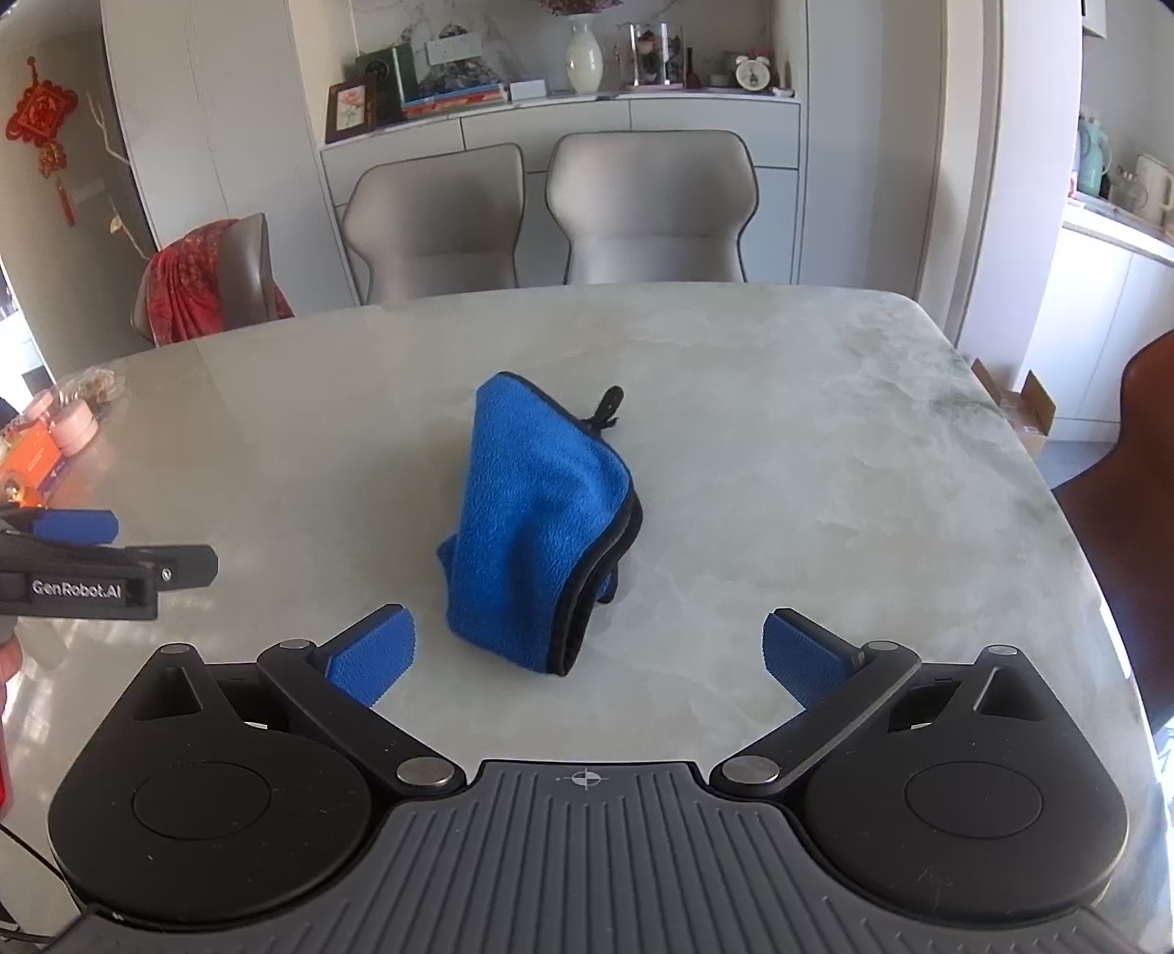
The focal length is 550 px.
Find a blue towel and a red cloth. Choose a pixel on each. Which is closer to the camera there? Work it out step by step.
Blue towel: pixel (544, 522), depth ~ 33.6 cm
Red cloth: pixel (191, 287), depth ~ 97.9 cm
Comparison: 33.6 < 97.9
Answer: blue towel
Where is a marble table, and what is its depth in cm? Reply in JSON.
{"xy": [844, 470], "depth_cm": 41.5}
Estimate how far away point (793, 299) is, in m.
0.633
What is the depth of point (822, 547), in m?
0.364
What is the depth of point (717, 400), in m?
0.491
